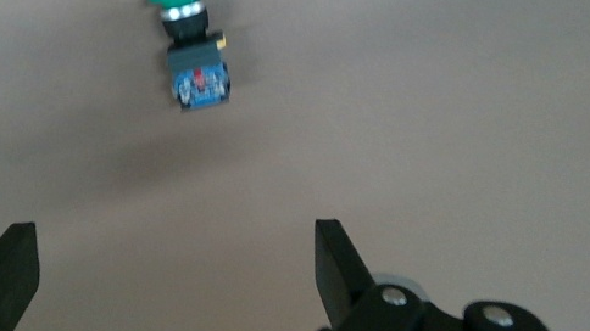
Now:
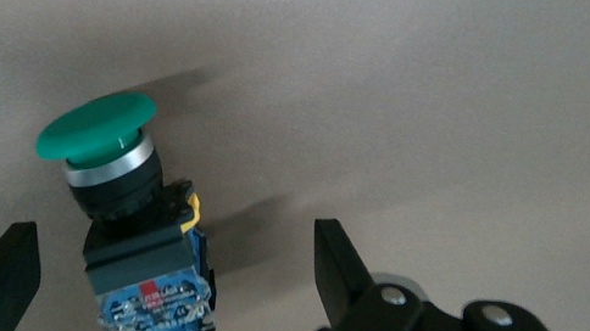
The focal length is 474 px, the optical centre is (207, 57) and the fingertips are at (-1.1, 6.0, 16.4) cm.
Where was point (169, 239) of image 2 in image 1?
[209, 48]
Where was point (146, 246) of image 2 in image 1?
[198, 51]
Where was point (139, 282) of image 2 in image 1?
[193, 68]
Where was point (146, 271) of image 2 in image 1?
[197, 63]
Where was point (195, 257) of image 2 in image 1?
[221, 62]
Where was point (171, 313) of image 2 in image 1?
[208, 90]
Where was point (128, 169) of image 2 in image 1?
[191, 13]
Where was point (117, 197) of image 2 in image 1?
[185, 26]
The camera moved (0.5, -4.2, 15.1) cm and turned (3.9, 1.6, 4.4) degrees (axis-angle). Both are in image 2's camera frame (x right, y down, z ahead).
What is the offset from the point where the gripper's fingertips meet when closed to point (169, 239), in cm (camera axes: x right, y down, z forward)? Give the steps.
Match in image 1: (209, 48)
Lens distortion: small
Corrected for the turn = (209, 48) rotated by (-3.9, -1.6, -4.4) degrees = (196, 81)
Shift in y = 81 - 239 = -158 px
Pixels from centre = 81 - 57 = 24 px
Depth = (focal length * move down - pixels from centre * move ahead) / shift = (474 * (-4.2) - 24 * 15.1) / (-158) = (-1990.8 - 362.4) / (-158) = -2353.2 / (-158) = 14.9 cm
Right of the camera = (x - centre x) * depth / focal length = (169 - 207) * 14.9 / 474 = -1.2 cm
Down from the camera = (y - centre y) * depth / focal length = (239 - 57) * 14.9 / 474 = 5.7 cm
Offset = (right, down, depth) - fingertips = (-1.2, 5.7, 14.9) - (-1.1, 6.0, 16.4) = (-0.1, -0.3, -1.5) cm
Between the fingers? yes
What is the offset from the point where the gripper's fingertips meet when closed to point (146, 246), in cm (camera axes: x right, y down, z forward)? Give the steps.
Match in image 1: (198, 51)
Lens distortion: small
Corrected for the turn = (198, 51) rotated by (-3.9, -1.6, -4.4) degrees = (186, 84)
Shift in y = 84 - 246 = -162 px
Pixels from centre = 84 - 57 = 27 px
Depth = (focal length * move down - pixels from centre * move ahead) / shift = (474 * (-4.2) - 27 * 15.1) / (-162) = (-1990.8 - 407.7) / (-162) = -2398.5 / (-162) = 14.8 cm
Right of the camera = (x - centre x) * depth / focal length = (146 - 207) * 14.8 / 474 = -1.9 cm
Down from the camera = (y - centre y) * depth / focal length = (246 - 57) * 14.8 / 474 = 5.9 cm
Offset = (right, down, depth) - fingertips = (-1.9, 5.9, 14.8) - (-1.1, 6.0, 16.4) = (-0.8, -0.1, -1.6) cm
Between the fingers? yes
